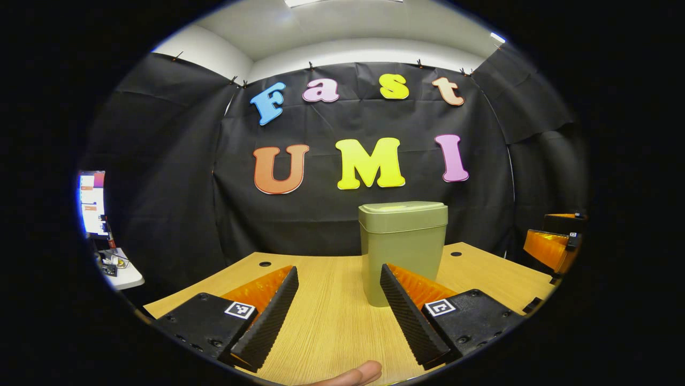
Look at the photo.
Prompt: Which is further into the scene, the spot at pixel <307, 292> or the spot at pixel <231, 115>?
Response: the spot at pixel <231, 115>

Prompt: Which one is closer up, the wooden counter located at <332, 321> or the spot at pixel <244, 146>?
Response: the wooden counter located at <332, 321>

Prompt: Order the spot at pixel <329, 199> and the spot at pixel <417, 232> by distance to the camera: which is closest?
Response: the spot at pixel <417, 232>

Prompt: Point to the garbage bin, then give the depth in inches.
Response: <402, 252>, 11.8 inches

